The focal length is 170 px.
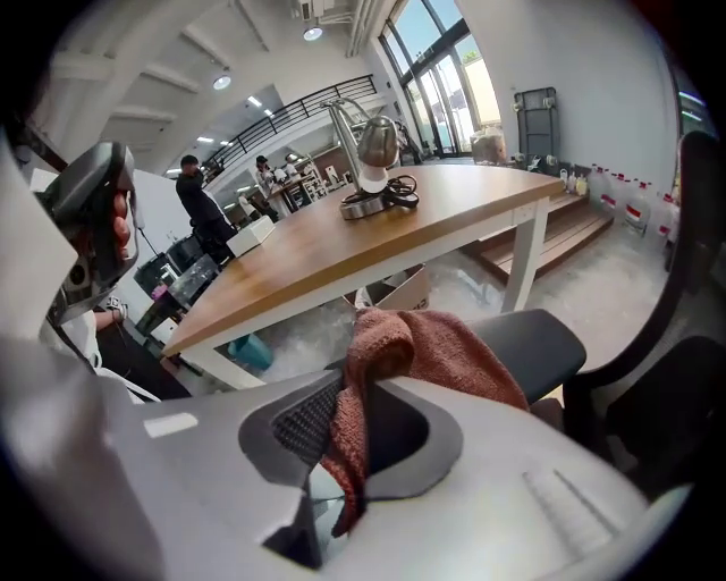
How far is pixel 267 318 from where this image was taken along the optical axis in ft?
0.89

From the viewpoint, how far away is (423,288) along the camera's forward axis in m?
0.91

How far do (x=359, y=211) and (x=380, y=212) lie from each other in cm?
4.7

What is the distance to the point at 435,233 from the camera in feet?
0.75

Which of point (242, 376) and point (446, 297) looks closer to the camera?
point (242, 376)

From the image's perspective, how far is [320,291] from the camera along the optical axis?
0.26 m

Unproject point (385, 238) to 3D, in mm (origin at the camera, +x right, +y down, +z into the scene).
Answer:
(32, -72, 229)

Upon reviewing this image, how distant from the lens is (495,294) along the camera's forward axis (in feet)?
2.96

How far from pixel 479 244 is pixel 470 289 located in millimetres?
334

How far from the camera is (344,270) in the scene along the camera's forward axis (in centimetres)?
23.8

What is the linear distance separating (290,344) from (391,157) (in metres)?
1.32

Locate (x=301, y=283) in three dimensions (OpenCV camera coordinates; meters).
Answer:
(-0.086, -0.012, 0.239)

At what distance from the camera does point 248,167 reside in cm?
475.8

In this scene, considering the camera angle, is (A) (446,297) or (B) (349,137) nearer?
(B) (349,137)

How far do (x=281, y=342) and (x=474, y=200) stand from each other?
144.3 cm

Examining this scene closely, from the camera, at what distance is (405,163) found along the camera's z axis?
3.39 metres

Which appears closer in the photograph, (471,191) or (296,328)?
(471,191)
